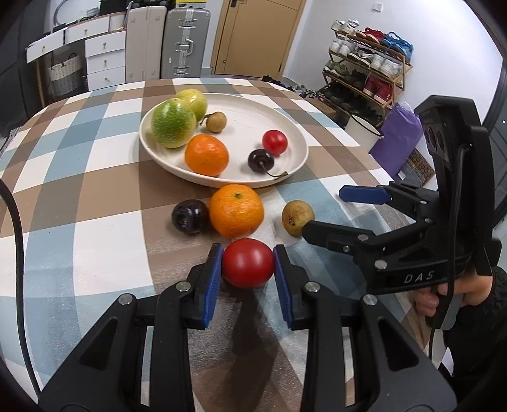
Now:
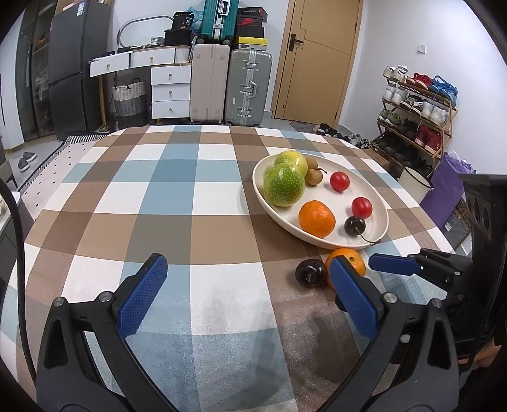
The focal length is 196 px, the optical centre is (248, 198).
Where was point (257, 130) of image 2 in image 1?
[173, 80]
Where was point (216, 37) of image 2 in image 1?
[153, 0]
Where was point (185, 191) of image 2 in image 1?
[83, 151]
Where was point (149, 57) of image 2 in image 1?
[83, 29]
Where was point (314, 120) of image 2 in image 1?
[256, 73]
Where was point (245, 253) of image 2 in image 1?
[126, 203]
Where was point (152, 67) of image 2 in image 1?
[86, 39]
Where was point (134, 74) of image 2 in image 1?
[70, 50]
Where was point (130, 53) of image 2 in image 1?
[65, 29]
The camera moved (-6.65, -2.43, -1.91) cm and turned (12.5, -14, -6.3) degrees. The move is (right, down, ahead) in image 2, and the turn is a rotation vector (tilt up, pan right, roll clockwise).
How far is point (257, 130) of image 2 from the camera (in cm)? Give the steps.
Match in image 1: (173, 80)
Lens distortion: too large to triangulate
Depth by eye: about 45.6 cm
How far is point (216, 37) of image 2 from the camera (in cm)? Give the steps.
Match in image 1: (153, 0)
Lens distortion: too large to triangulate
Depth by eye: about 113.2 cm
